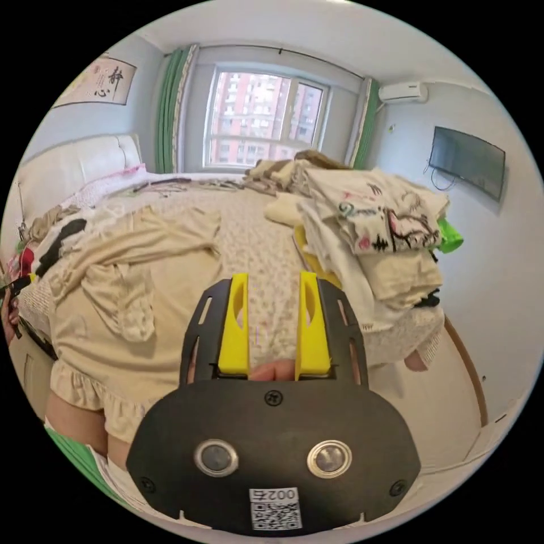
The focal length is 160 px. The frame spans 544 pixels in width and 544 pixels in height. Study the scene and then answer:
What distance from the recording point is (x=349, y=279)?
0.837ft

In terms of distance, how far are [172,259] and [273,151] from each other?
9.469ft

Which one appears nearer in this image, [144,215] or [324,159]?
[144,215]

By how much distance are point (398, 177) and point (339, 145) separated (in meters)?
2.775

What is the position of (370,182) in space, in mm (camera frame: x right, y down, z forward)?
(270, -262, 351)

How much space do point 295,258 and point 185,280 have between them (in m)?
0.281

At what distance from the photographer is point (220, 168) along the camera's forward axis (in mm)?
2172

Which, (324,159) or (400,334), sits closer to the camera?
(400,334)

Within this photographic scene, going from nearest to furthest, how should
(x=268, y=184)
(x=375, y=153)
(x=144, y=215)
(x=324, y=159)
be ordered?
(x=144, y=215), (x=324, y=159), (x=268, y=184), (x=375, y=153)

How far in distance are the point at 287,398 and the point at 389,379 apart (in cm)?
123.9

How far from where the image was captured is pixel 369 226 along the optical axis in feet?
0.766

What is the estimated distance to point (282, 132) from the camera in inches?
81.80

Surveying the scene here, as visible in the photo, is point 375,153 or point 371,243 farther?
point 375,153

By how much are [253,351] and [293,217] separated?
0.490 meters

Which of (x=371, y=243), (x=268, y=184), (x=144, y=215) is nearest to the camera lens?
(x=371, y=243)

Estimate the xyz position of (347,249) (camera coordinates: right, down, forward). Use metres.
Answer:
(0.137, -0.051, 0.278)

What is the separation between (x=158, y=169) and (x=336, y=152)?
305.4cm

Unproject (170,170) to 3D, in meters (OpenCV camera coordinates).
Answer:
(-1.648, -1.668, 1.864)

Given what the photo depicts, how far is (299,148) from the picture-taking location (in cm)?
228.8

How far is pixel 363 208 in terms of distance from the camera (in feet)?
0.830

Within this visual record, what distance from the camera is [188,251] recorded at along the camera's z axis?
0.385 meters

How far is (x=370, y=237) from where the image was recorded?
23.5 cm

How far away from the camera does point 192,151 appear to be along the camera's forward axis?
1907 millimetres
